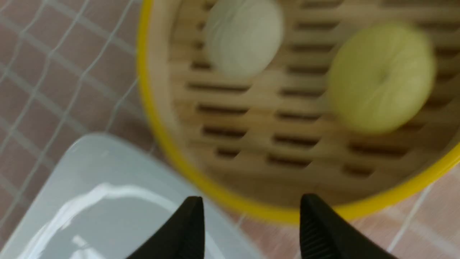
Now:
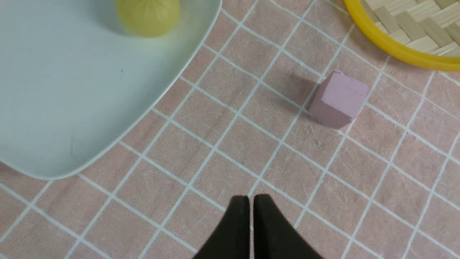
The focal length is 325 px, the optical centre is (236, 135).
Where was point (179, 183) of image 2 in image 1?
out of view
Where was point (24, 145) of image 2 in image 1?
out of view
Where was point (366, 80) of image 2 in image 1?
out of view
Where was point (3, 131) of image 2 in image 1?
out of view
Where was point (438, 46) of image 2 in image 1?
out of view
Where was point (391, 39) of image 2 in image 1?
out of view
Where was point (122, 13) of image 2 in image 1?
out of view
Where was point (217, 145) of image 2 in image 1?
out of view
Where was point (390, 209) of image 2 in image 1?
out of view
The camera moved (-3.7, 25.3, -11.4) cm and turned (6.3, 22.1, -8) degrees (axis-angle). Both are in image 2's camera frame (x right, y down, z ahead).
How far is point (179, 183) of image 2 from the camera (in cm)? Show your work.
Match in image 1: out of view, so can't triangulate
Depth: about 28.7 cm
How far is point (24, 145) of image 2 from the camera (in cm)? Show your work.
Match in image 1: out of view, so can't triangulate
Depth: about 27.4 cm
